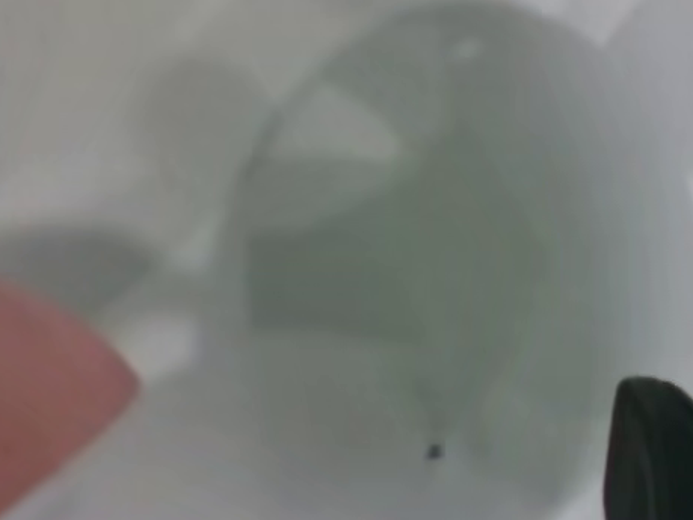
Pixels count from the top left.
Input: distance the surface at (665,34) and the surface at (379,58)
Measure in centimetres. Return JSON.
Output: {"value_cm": 10.8}
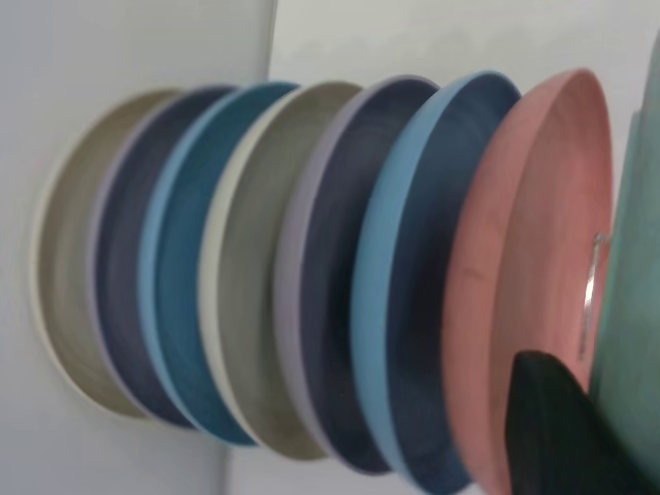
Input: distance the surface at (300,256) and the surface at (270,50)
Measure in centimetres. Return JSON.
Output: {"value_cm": 29.0}
